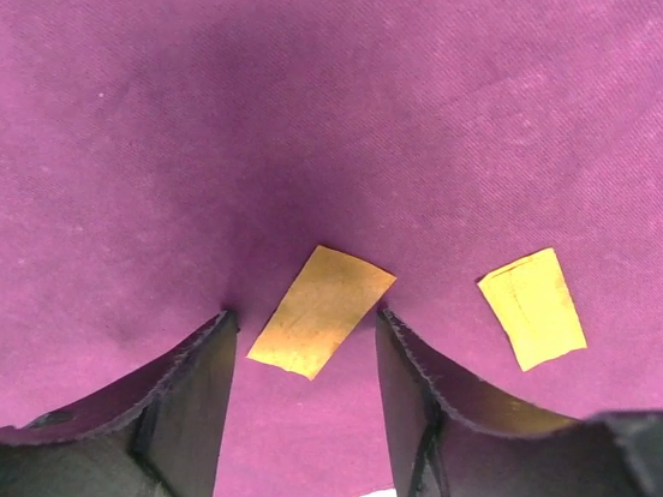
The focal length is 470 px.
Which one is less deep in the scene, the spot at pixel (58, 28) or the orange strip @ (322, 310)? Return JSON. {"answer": "spot at pixel (58, 28)"}
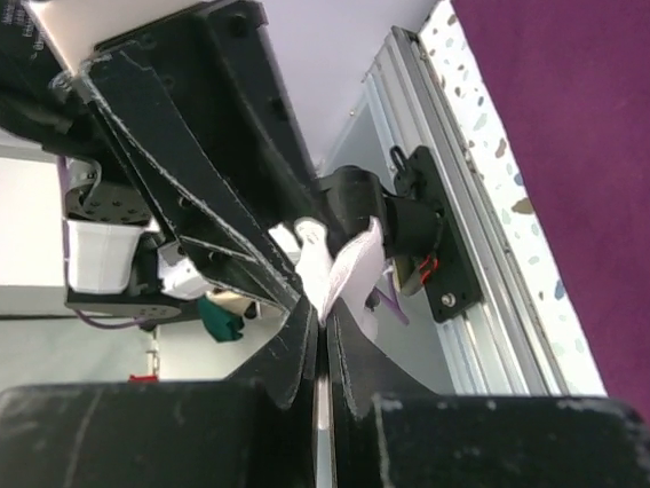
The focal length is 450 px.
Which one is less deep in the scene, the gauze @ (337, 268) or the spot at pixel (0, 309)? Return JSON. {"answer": "gauze @ (337, 268)"}
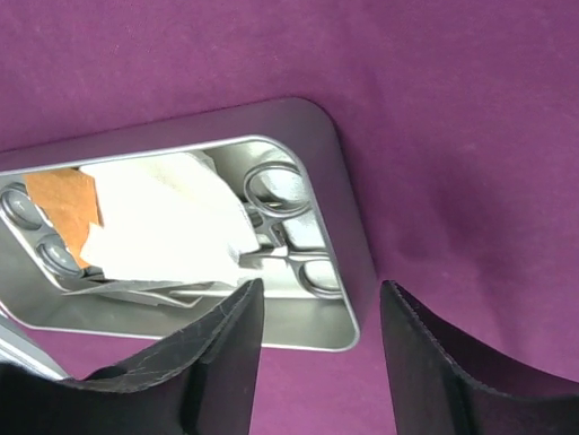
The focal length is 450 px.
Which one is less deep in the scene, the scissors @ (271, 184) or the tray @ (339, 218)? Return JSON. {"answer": "tray"}
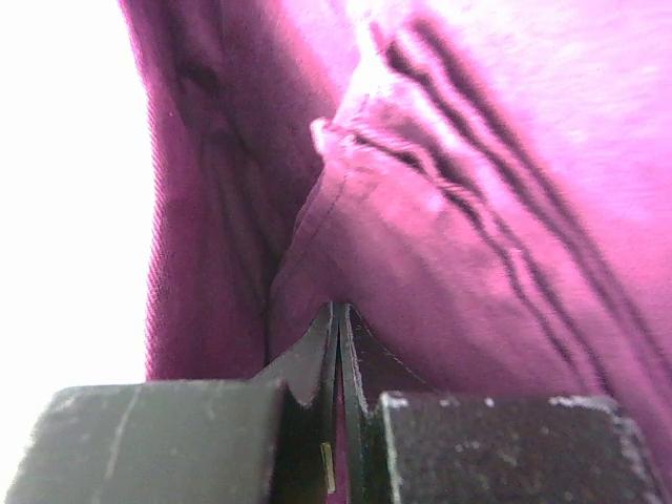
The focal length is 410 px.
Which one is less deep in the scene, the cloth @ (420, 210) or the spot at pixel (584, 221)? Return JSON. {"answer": "spot at pixel (584, 221)"}
